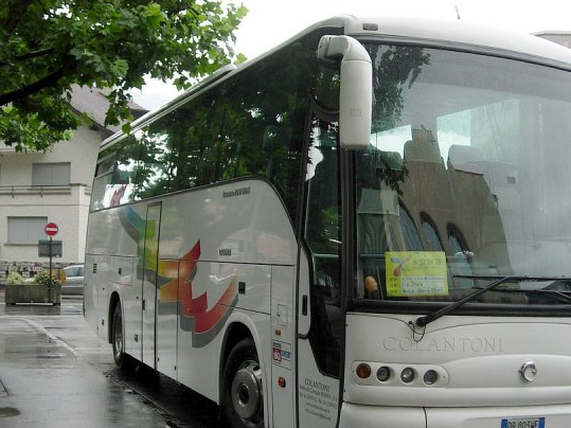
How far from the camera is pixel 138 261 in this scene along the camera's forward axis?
11.6 meters

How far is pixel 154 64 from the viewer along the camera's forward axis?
12198 millimetres

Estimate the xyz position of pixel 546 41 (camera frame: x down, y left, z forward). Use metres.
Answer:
(-1.33, -2.02, 6.82)

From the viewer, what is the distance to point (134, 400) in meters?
10.5

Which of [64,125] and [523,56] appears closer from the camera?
[523,56]

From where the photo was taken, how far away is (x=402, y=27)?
6251 mm

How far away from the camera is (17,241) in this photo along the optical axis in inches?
2046

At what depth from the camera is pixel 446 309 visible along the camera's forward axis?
5.61 meters

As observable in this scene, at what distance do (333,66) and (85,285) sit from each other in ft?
34.1

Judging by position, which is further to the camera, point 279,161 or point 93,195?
point 93,195

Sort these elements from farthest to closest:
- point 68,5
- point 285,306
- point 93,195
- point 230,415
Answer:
point 93,195, point 68,5, point 230,415, point 285,306

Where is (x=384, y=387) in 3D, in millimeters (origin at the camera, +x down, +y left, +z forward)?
(1114, -634, 5603)

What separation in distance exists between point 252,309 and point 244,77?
2325mm

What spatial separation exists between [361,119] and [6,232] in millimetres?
49676

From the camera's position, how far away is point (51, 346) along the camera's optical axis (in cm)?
1729

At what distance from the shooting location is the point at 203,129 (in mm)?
9385

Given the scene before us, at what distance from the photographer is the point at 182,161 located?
1003 cm

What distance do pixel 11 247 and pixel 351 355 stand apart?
48895 mm

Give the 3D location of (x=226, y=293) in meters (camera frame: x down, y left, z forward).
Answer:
(0.74, 0.55, 8.12)

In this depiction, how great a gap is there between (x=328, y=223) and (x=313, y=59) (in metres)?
1.36

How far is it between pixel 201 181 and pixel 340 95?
380cm

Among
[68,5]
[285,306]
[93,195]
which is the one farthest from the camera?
[93,195]
